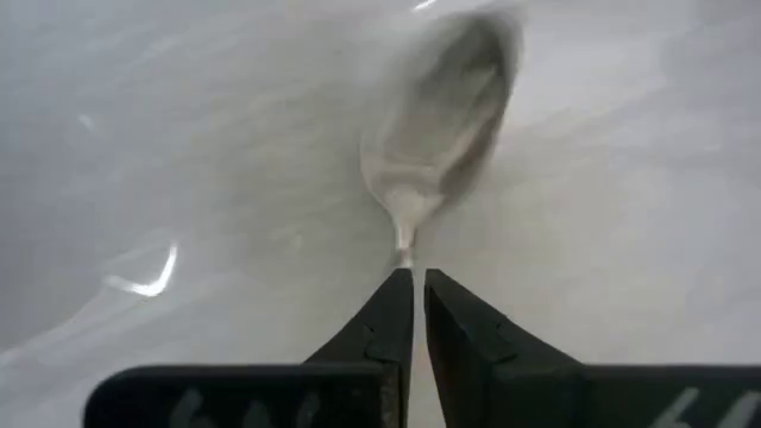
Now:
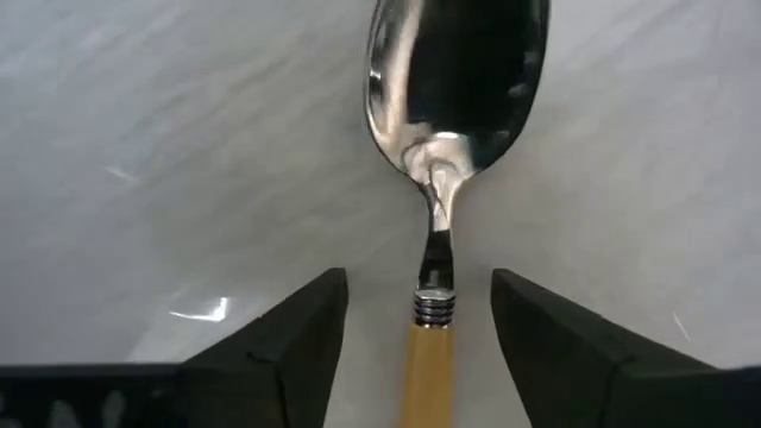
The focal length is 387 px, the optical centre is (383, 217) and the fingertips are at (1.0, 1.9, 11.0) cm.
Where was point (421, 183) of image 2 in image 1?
[390, 210]
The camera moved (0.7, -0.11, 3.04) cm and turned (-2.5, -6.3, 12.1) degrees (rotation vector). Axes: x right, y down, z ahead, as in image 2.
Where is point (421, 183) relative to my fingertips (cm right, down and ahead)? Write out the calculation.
Match in image 1: (390, 210)
Lens distortion: small
With the camera's turn undone = (390, 210) rotated by (2.5, 6.3, -12.1) degrees = (429, 187)
Disparity in x = 429 - 421 = 8 px, too small to triangulate
Estimated depth ≈ 9.8 cm
Right of the camera = (x - centre x) × depth / focal length = (421 - 383) × 9.8 / 387 = 1.0 cm
Down from the camera = (y - centre y) × depth / focal length = (183 - 217) × 9.8 / 387 = -0.9 cm
Offset = (right, down, depth) - fingertips = (1.0, -0.9, 9.8) - (1.0, 1.9, 11.0) = (0.0, -2.8, -1.2) cm
Would the fingertips close on that exact spot? no
